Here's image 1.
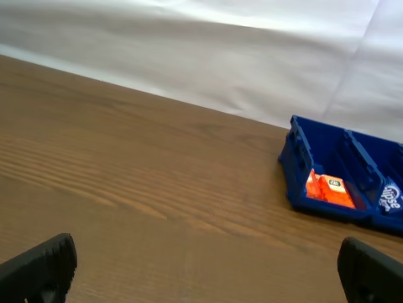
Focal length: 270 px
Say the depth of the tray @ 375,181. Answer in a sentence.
I'd say 35.4 centimetres.
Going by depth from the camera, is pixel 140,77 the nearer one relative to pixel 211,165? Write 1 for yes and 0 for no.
0
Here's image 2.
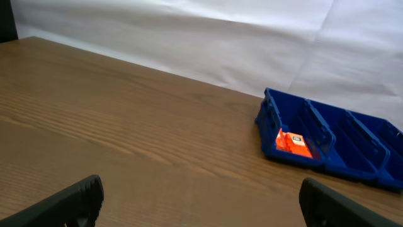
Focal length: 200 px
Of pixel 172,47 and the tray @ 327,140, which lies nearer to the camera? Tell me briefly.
Closer: the tray @ 327,140
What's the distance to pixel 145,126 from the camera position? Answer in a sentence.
I'd estimate 38.5 centimetres.
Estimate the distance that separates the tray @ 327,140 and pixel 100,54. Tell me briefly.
Looks like 61.9 centimetres.
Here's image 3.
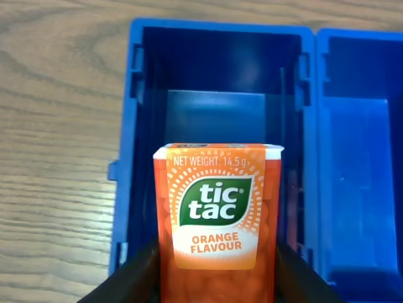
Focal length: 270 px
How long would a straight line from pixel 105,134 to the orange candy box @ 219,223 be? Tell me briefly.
Just about 16.4 centimetres.
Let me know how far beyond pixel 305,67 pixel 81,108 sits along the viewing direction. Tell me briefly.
Roughly 8.2 centimetres farther from the camera.
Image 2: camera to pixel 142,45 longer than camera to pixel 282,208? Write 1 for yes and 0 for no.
1
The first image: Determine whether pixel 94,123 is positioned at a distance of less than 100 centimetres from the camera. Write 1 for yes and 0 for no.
1
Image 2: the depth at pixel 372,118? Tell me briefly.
About 46.3 centimetres from the camera.
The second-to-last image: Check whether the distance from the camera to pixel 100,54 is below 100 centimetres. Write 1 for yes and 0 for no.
1
